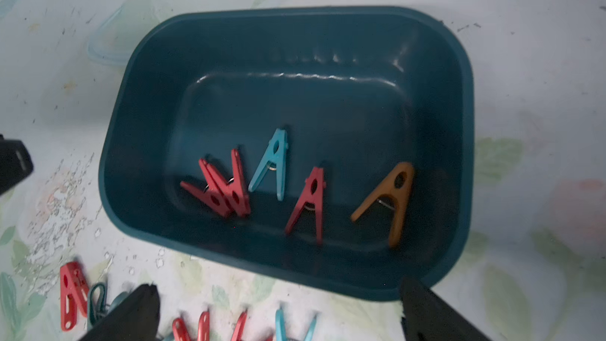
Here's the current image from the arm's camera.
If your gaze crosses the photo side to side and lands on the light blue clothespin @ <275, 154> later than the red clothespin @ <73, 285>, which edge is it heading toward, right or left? right
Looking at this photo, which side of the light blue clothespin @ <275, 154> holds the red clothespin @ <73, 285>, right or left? left
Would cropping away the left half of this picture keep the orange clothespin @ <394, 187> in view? yes
